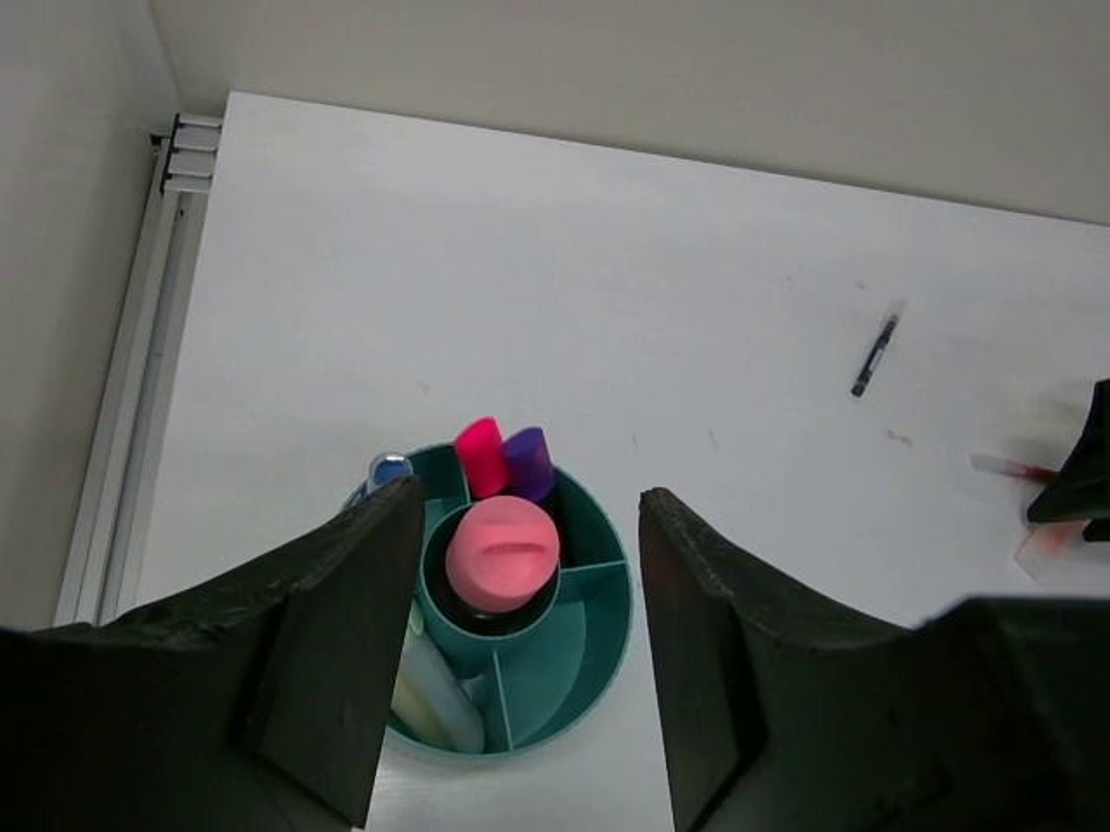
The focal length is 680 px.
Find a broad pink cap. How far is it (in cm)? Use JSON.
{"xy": [503, 550], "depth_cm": 25.8}
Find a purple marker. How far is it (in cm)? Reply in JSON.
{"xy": [533, 481], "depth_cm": 33.8}
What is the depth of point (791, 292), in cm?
61.9
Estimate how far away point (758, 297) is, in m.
0.603
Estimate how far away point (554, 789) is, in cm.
36.5
